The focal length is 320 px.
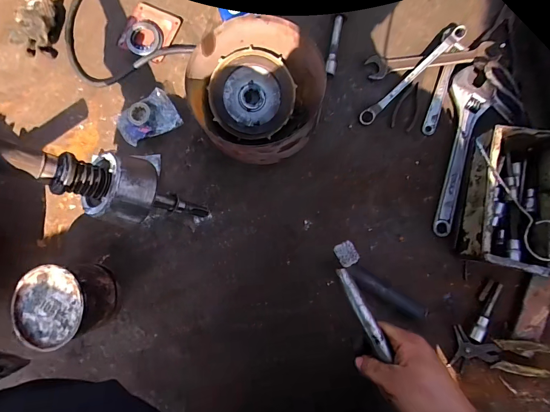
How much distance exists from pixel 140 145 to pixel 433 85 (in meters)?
0.554

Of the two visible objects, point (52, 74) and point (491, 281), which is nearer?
point (491, 281)

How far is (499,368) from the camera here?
0.490m

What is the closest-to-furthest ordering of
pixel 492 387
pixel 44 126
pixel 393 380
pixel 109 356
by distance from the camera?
pixel 393 380 → pixel 492 387 → pixel 109 356 → pixel 44 126

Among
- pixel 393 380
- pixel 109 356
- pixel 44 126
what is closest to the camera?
pixel 393 380

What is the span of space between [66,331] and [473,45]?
0.818 metres

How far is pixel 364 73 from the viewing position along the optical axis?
584mm

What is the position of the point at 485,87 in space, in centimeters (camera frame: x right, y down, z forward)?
(35.4, -20.0, 54.0)

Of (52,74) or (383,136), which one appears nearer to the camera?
(383,136)

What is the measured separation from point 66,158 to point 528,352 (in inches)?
27.82

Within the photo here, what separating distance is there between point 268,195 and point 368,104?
0.244 meters

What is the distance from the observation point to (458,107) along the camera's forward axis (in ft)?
1.779

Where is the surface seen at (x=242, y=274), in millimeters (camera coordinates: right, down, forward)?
(-57, 121, 567)

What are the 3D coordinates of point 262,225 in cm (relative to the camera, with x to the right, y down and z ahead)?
(-2.3, 3.4, 57.2)

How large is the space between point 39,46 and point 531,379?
1.022m

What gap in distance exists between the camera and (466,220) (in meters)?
0.510

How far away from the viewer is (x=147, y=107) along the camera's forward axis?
2.010ft

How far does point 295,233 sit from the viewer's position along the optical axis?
566 mm

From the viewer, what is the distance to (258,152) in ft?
1.561

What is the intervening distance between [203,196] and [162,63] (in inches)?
10.89

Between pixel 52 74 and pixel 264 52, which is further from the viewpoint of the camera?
pixel 52 74

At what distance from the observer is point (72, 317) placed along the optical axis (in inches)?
18.94

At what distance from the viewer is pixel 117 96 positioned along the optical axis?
2.075 ft
